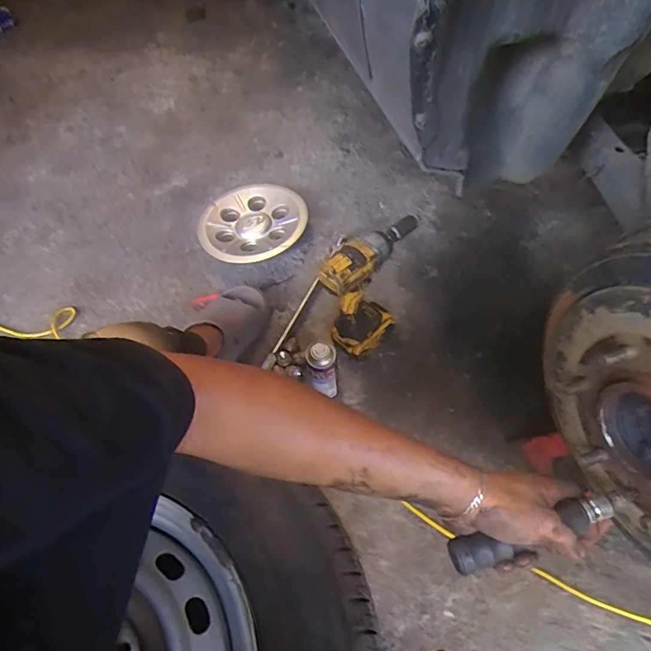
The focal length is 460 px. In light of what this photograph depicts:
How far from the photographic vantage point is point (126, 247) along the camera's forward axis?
1.108m

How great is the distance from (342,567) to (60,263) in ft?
3.261

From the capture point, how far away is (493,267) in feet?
3.289

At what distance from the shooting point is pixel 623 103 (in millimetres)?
1244

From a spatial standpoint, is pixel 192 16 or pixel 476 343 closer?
pixel 476 343

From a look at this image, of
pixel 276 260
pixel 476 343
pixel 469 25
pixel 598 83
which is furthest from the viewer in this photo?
pixel 276 260

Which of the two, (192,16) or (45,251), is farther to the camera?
(192,16)

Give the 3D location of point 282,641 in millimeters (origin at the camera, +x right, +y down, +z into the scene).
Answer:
(-45, 332, 482)

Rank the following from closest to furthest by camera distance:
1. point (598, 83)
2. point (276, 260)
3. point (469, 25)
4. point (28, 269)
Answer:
point (469, 25), point (598, 83), point (276, 260), point (28, 269)

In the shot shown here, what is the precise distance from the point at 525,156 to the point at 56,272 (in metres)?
1.060

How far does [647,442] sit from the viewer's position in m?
0.387

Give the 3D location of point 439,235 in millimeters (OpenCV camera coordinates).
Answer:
(264, -209, 1059)

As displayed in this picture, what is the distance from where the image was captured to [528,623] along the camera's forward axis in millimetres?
650

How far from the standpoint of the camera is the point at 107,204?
1.256 meters

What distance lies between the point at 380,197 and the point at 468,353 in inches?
20.15

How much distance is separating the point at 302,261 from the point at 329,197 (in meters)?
0.246

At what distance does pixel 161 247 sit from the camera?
1131mm

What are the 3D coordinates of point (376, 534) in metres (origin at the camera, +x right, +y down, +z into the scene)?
(0.079, 0.326, 0.715)

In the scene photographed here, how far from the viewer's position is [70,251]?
113.3 cm

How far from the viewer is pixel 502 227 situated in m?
1.066

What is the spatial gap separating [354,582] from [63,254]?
1028 mm

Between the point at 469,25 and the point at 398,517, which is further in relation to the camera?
the point at 398,517

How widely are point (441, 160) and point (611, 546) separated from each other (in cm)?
63.6
